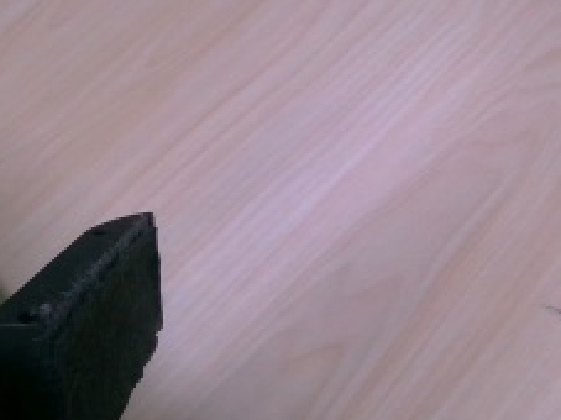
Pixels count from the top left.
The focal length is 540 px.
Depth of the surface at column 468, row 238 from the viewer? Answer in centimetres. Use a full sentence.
The depth of the surface at column 468, row 238 is 25.0 cm.
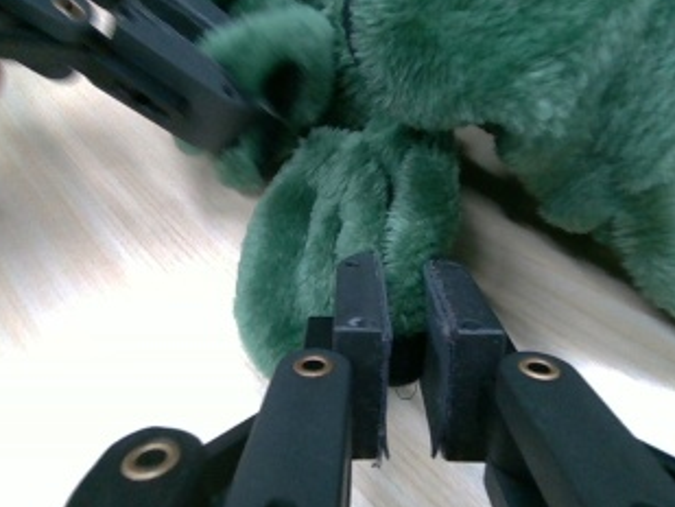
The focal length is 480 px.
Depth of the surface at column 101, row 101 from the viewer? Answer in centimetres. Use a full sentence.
The depth of the surface at column 101, row 101 is 21.5 cm.
